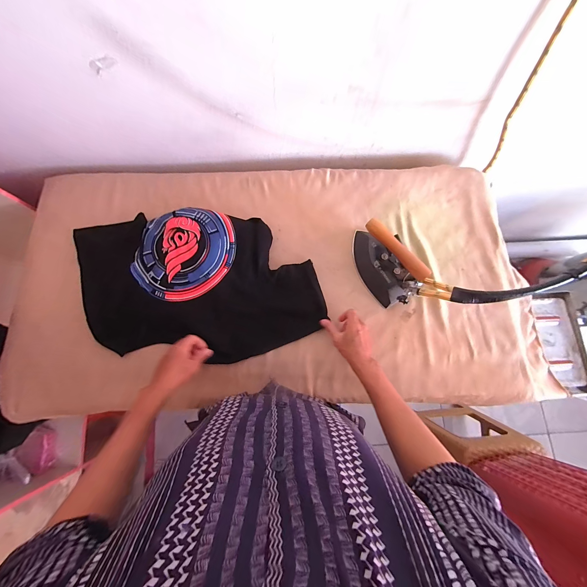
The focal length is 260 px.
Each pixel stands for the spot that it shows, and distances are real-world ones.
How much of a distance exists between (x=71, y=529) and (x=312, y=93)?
2.627 feet

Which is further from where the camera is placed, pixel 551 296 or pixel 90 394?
pixel 551 296

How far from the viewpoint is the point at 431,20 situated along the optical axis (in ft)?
1.474

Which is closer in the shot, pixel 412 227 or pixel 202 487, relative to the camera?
pixel 202 487

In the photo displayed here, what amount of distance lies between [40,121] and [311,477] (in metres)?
1.183

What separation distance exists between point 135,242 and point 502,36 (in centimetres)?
85.0

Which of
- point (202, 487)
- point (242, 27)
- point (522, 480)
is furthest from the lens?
point (522, 480)

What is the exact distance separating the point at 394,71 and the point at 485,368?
0.671 meters

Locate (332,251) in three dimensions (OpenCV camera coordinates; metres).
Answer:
(0.100, -0.106, 0.662)

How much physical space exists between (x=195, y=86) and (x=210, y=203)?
0.798 feet

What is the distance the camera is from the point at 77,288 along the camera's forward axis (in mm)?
622

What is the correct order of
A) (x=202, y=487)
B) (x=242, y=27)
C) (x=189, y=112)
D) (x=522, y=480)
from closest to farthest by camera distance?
(x=202, y=487) → (x=242, y=27) → (x=189, y=112) → (x=522, y=480)

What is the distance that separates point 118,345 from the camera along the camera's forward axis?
0.590 metres

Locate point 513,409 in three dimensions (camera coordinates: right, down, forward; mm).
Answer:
(1241, 655, 1469)

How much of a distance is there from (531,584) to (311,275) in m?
0.532

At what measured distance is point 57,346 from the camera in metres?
0.607

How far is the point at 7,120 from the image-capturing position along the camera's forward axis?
742 mm

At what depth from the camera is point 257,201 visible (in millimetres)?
685

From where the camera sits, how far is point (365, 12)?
17.15 inches

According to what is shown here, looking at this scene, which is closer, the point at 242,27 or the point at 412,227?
the point at 242,27

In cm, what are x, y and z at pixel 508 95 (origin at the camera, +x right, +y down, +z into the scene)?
(52.2, -48.1, 63.3)

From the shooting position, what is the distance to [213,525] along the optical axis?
0.199m

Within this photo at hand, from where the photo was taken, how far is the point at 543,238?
1405 mm
